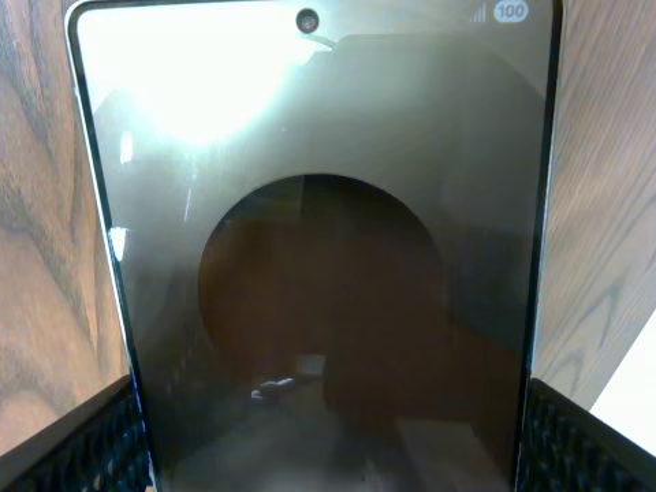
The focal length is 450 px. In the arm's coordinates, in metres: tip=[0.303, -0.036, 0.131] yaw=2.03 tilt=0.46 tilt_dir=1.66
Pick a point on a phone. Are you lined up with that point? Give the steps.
Phone: pixel (319, 130)
Where the gripper would land: (338, 403)
Offset right in the picture: about 0.002 m
Offset up in the picture: about 0.056 m
Picture right, in the arm's axes = (cos(yaw), sin(yaw)) = (cos(2.03), sin(2.03)) = (-0.443, 0.896)
Picture up, in the arm's axes = (-sin(yaw), cos(yaw)) = (-0.896, -0.443)
Move = offset right * picture right + offset up * picture up = 0.002 * (-0.443, 0.896) + 0.056 * (-0.896, -0.443) = (-0.051, -0.023) m
Target = tip + move = (0.303, -0.036) + (-0.051, -0.023) = (0.252, -0.059) m
Length of the move = sqrt((-0.051)^2 + (-0.023)^2) = 0.056 m
Lined up (within 0.02 m)? 0.056 >= 0.02, so no
